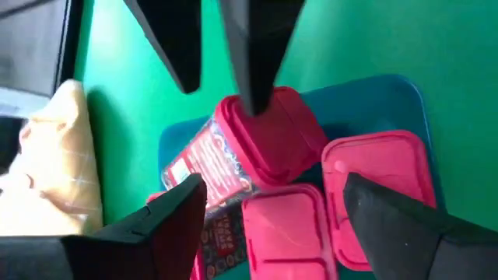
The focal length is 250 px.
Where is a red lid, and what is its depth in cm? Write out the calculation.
Location: (285, 225)
Edge pixels: (247, 243), (328, 230)
Span in the image = sqrt((328 - 247)**2 + (243 - 230)**2) = 82 px
Actual span ~ 4.5 cm
Depth = focal length * actual span / span in the image = 250 * 4.5 / 82 = 13.7 cm
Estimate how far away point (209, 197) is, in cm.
12.9
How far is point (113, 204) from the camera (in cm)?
31.9
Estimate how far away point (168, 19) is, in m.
0.127
